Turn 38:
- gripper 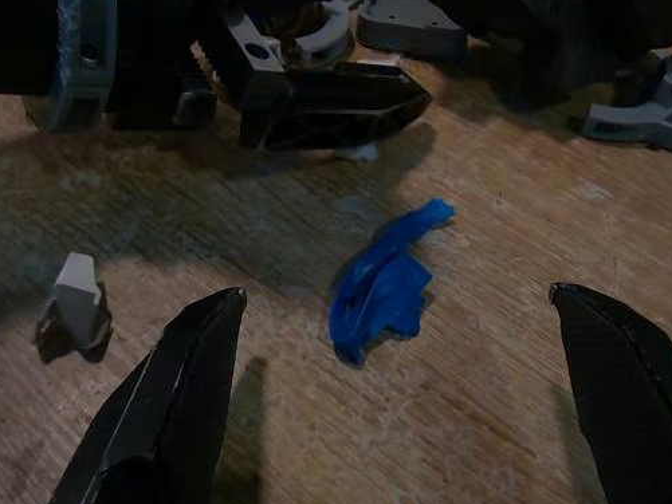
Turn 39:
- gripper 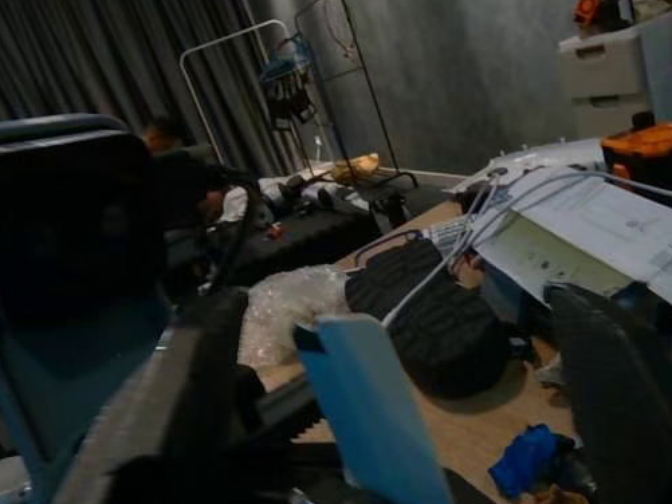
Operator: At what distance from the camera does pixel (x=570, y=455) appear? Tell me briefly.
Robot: Roughly 31.5 cm.
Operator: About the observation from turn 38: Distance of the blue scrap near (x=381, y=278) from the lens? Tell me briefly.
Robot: I'd estimate 15.7 cm.
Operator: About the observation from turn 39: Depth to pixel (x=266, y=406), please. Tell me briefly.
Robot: 12.0 cm.
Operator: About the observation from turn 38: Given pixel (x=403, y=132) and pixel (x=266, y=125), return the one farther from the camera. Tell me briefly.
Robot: Pixel (x=403, y=132) is further.
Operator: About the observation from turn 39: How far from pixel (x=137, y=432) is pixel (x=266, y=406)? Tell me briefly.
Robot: About 5.5 cm.
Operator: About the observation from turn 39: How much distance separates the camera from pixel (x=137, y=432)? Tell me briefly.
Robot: Approximately 6.8 cm.
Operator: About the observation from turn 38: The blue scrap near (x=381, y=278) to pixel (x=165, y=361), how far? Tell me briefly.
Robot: I'd say 8.5 cm.
